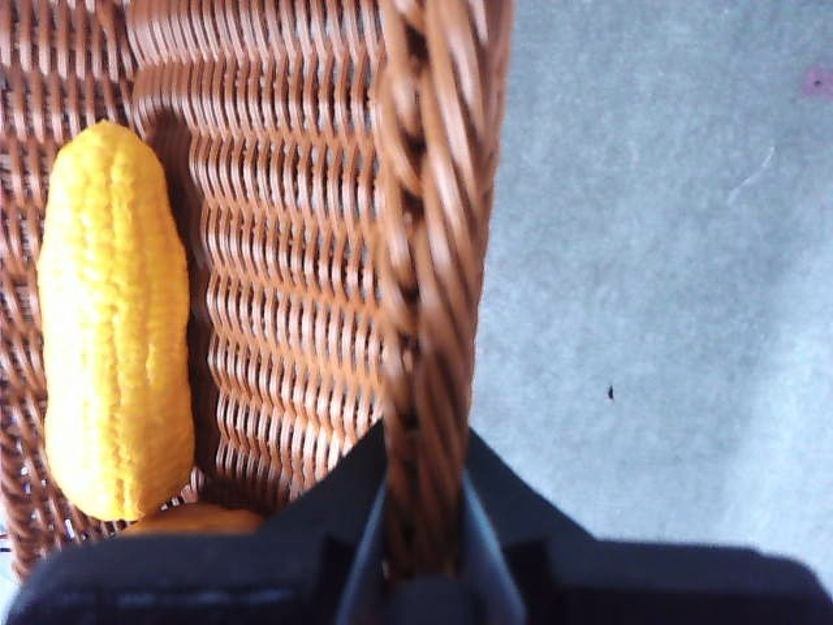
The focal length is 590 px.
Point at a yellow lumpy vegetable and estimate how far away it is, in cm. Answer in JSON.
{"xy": [111, 263], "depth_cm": 16.7}
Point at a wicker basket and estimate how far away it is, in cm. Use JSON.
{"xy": [322, 133], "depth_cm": 15.3}
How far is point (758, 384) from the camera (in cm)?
22.8
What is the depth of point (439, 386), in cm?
9.3
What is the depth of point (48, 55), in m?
0.194
